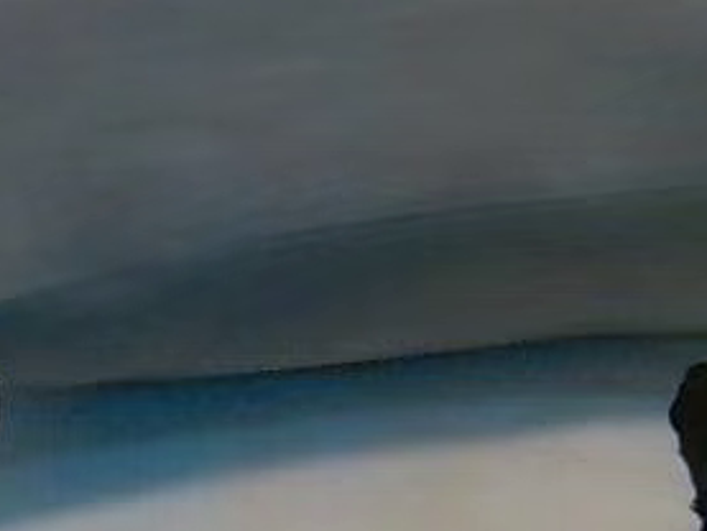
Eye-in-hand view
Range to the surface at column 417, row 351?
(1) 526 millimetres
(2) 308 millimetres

2

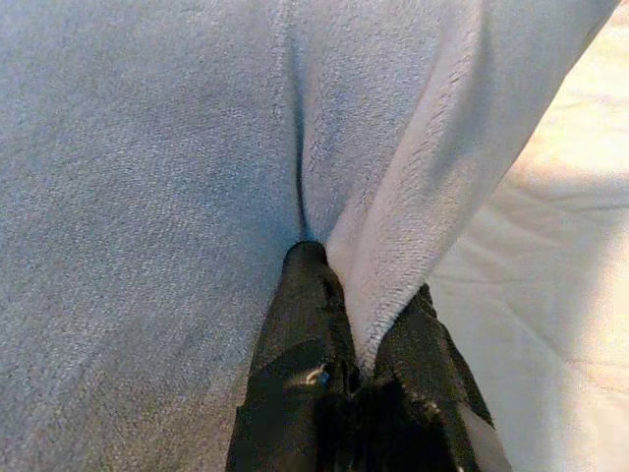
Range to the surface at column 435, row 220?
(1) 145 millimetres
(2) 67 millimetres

2

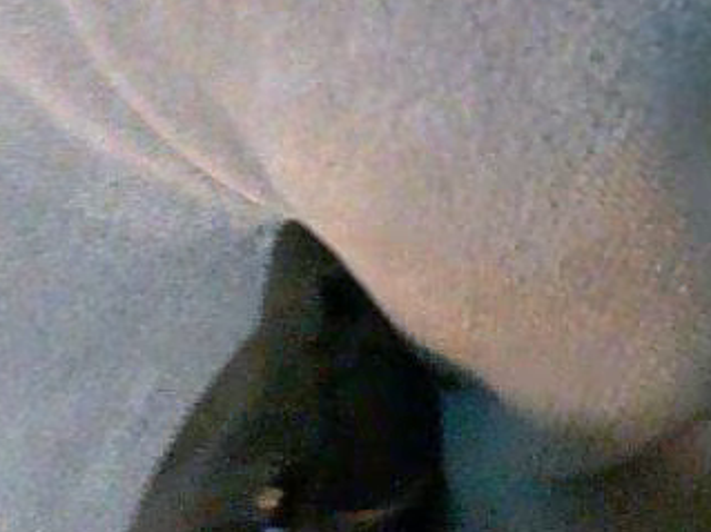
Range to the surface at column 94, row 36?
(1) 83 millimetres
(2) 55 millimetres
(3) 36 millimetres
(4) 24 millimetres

1

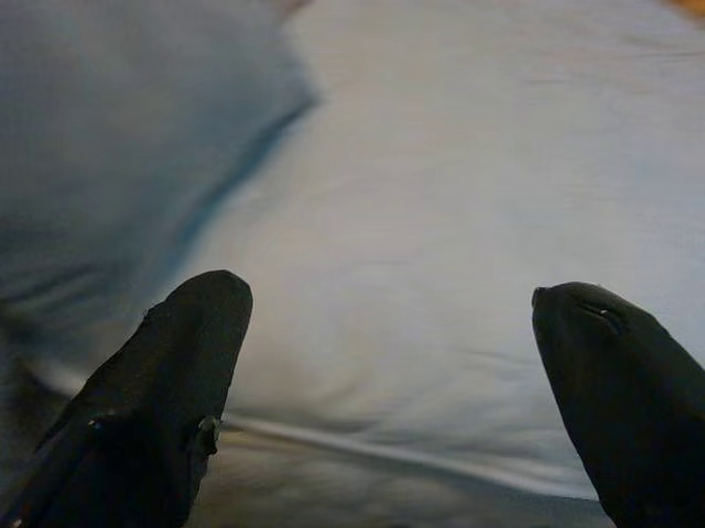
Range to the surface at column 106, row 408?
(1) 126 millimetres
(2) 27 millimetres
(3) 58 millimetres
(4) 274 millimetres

3

